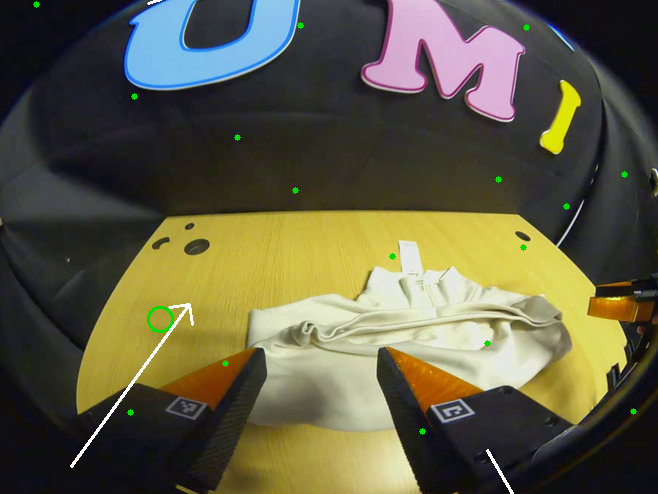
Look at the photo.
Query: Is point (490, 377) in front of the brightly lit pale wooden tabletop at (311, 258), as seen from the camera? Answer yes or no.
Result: yes
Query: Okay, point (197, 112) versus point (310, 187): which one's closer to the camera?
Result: point (197, 112)
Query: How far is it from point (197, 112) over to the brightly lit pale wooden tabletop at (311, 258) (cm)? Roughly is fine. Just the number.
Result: 36
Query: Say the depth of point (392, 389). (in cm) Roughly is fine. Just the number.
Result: 10
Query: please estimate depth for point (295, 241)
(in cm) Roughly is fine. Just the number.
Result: 46
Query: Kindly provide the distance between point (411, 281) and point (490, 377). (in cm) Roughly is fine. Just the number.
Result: 21
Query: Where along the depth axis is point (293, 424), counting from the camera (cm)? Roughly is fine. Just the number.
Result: 18
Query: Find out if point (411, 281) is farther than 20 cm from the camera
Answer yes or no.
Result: yes
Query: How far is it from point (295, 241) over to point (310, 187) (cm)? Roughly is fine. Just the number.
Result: 13
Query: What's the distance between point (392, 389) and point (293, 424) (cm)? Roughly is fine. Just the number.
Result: 16
